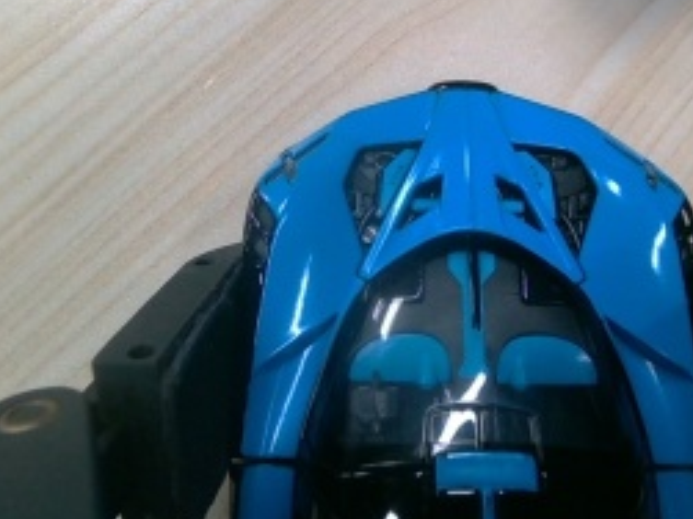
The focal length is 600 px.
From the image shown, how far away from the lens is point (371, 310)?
0.250 ft

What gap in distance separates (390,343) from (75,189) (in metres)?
0.08

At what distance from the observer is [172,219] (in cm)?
11.6

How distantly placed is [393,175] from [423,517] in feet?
0.14

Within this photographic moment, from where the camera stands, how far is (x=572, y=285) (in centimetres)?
7.4

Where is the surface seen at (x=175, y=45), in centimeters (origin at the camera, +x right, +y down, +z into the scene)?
(-3.5, -4.4, 12.7)

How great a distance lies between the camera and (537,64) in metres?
0.12

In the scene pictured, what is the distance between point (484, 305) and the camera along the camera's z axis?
74mm

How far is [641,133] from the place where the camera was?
11.5cm

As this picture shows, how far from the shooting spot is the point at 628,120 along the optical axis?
0.12 m

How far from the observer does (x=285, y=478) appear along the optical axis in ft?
0.24

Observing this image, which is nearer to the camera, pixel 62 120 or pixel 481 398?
pixel 481 398

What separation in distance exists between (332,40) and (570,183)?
66mm

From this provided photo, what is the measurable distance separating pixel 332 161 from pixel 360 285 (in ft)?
0.06

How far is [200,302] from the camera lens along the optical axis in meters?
0.08

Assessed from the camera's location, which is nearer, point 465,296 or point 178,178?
point 465,296

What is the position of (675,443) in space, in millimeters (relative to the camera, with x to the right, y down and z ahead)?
(40, 22, 69)

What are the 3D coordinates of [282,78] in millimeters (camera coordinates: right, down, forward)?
(-13, -37, 123)

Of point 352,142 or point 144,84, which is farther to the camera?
point 144,84

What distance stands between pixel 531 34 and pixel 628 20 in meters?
0.02
